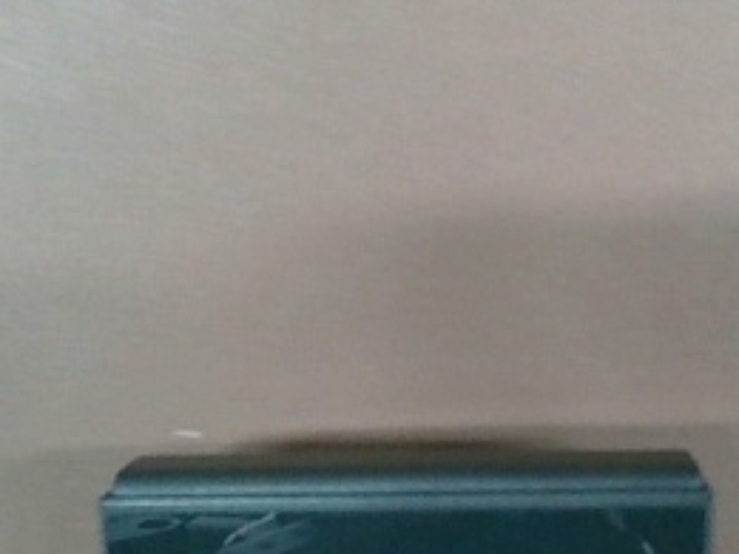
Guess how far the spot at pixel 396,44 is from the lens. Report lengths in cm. 15.9 centimetres.
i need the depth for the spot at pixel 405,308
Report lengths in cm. 16.4 centimetres.
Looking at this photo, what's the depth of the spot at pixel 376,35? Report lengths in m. 0.160 metres.
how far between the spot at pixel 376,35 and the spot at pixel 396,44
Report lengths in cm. 0.3 centimetres.
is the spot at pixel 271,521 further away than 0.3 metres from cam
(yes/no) No.
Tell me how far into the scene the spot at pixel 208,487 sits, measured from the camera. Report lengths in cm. 13.2 centimetres.
